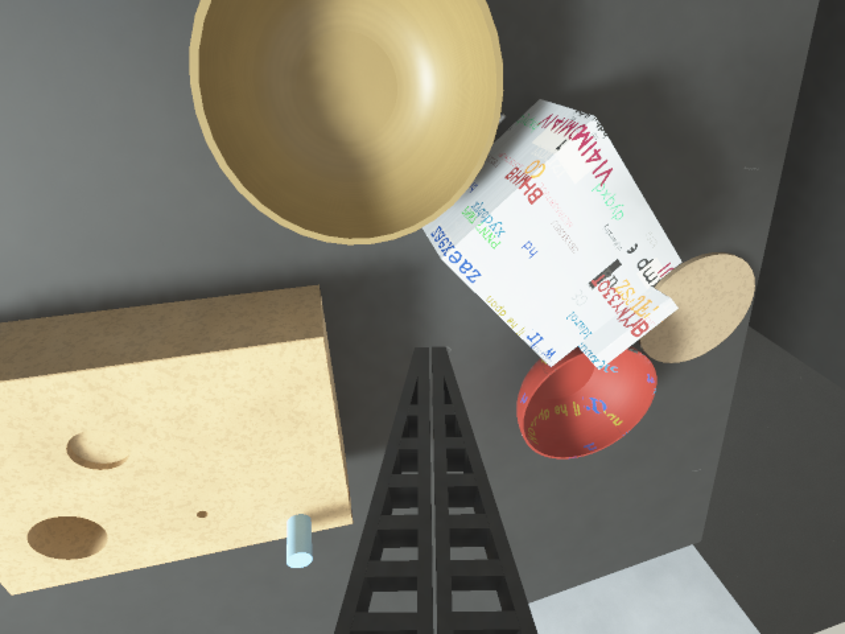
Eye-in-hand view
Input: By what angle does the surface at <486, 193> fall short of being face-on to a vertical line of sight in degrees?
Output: About 90 degrees
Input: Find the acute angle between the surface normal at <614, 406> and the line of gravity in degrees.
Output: About 59 degrees
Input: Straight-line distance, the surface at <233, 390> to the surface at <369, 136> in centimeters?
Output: About 14.5 cm
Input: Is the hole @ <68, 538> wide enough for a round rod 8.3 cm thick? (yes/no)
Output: No
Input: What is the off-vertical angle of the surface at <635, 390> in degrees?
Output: About 21 degrees
